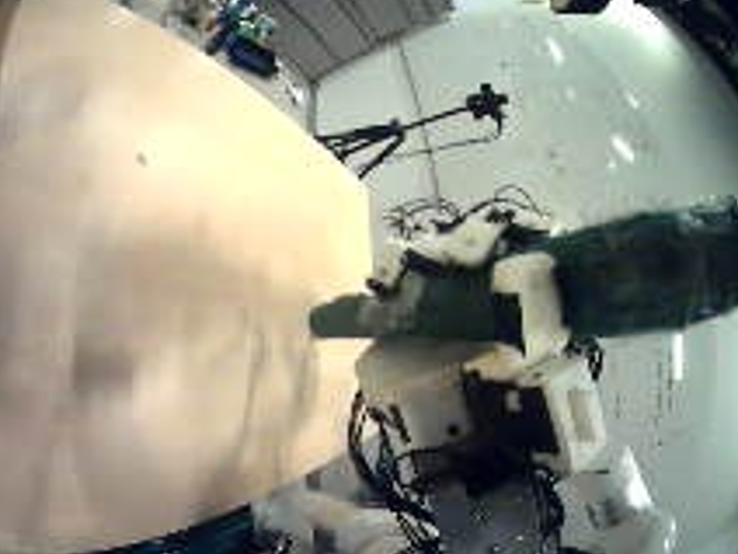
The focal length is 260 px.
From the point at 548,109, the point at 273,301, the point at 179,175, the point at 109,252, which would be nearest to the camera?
the point at 109,252

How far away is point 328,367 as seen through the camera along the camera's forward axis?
47.4 cm

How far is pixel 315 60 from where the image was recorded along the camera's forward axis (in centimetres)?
154.8

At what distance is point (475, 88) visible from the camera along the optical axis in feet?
3.62

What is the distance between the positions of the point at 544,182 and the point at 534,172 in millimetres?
59

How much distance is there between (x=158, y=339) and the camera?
0.709ft

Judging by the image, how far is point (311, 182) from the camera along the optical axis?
531mm

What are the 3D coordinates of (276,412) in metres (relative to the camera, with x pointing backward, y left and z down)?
(-0.342, 0.135, 0.203)

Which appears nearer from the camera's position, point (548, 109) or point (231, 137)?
point (231, 137)

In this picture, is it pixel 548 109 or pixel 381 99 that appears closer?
pixel 548 109

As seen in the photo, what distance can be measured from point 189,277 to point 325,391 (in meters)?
0.32

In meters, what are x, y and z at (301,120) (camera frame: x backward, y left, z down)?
(-1.534, 0.420, -1.039)

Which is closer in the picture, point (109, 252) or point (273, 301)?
point (109, 252)

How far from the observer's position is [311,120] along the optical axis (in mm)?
1614

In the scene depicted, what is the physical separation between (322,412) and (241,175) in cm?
42.7

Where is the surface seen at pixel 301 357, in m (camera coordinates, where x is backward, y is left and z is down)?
(-0.416, 0.113, 0.135)

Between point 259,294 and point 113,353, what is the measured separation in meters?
0.21

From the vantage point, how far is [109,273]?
0.592 ft

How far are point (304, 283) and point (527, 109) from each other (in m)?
1.22

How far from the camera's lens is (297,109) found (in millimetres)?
1526

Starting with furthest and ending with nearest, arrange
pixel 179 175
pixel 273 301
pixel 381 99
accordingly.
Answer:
1. pixel 381 99
2. pixel 273 301
3. pixel 179 175

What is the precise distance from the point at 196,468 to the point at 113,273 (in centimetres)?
23.4

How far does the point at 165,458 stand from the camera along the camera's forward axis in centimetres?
18.1
